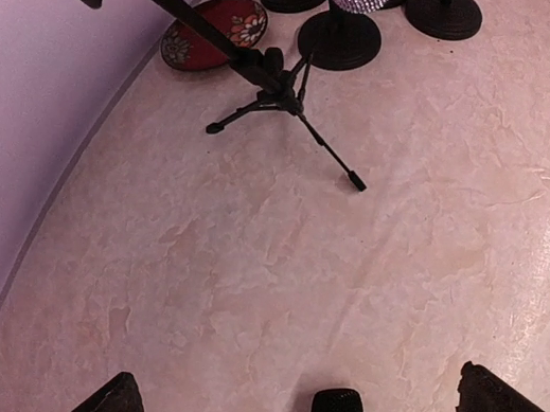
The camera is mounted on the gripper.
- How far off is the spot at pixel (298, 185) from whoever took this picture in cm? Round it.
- Depth: 39 cm.
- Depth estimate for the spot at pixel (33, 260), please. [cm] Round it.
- I'd estimate 43 cm.
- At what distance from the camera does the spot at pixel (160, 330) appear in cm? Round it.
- The camera is 36 cm from the spot at pixel (160, 330).
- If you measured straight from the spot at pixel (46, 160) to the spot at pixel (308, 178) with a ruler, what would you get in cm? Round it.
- My estimate is 37 cm.
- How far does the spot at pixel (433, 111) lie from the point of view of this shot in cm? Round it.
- Looks like 39 cm.
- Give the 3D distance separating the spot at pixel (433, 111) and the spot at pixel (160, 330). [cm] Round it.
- approx 38 cm
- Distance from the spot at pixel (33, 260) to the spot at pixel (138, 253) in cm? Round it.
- Best guess: 18 cm.
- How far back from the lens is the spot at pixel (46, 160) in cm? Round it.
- The camera is 46 cm from the spot at pixel (46, 160).
